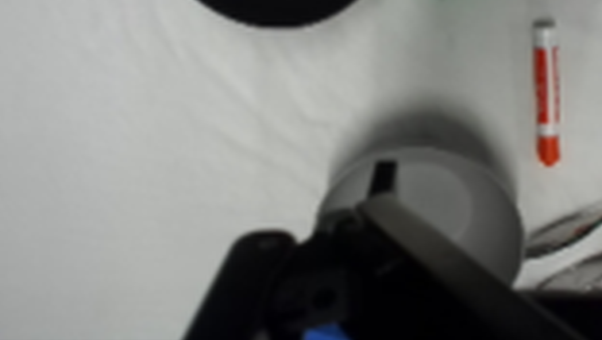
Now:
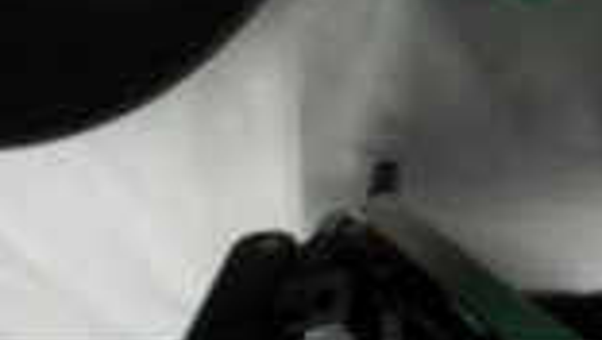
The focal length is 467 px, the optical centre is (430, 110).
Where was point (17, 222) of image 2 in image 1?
[240, 78]
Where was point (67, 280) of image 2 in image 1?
[257, 105]
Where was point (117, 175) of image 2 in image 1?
[285, 57]
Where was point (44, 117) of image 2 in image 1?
[299, 19]
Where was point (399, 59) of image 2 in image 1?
[400, 11]
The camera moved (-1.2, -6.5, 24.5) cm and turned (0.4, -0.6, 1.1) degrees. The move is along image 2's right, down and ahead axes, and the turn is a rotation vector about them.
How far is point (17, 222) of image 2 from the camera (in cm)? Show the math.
Same point in image 1: (240, 78)
Lens distortion: small
With the camera's turn undone = (240, 78) rotated by (-0.4, 0.6, -1.1) degrees = (245, 85)
Shift in x = 245 - 17 = 228 px
Pixels from centre = 245 - 430 = -185 px
Depth = (focal length * move right - pixels from centre * move ahead) / shift = (467 * (-1.2) - (-185) * 24.5) / 228 = (-560.4 - (-4532.5)) / 228 = 3972.1 / 228 = 17.4 cm
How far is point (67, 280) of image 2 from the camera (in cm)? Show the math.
Same point in image 1: (257, 105)
Lens distortion: small
With the camera's turn undone = (257, 105) rotated by (-0.4, 0.6, -1.1) degrees = (263, 112)
Shift in x = 263 - 67 = 196 px
Pixels from centre = 263 - 430 = -167 px
Depth = (focal length * move right - pixels from centre * move ahead) / shift = (467 * (-1.2) - (-167) * 24.5) / 196 = (-560.4 - (-4091.5)) / 196 = 3531.1 / 196 = 18.0 cm
